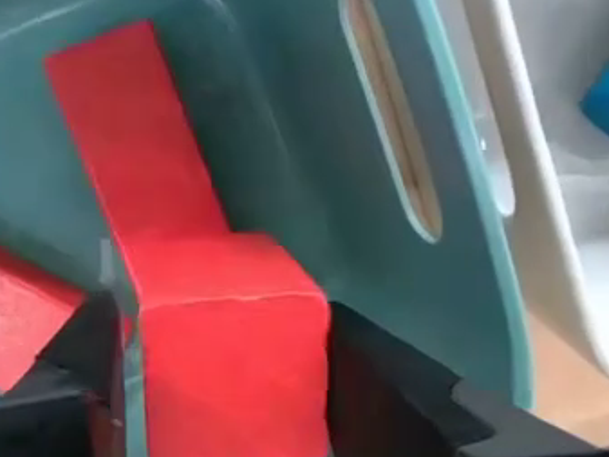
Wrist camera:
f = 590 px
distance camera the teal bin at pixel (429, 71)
The depth of the teal bin at pixel (429, 71) is 8.9 centimeters.
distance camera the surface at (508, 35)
The depth of the surface at (508, 35) is 8.6 centimeters.
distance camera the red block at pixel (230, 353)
The depth of the red block at pixel (230, 353) is 8.8 centimeters.
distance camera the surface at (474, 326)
The depth of the surface at (474, 326) is 10.4 centimeters.
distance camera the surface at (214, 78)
The depth of the surface at (214, 78) is 15.4 centimeters.
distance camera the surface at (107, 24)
The depth of the surface at (107, 24) is 14.7 centimeters.
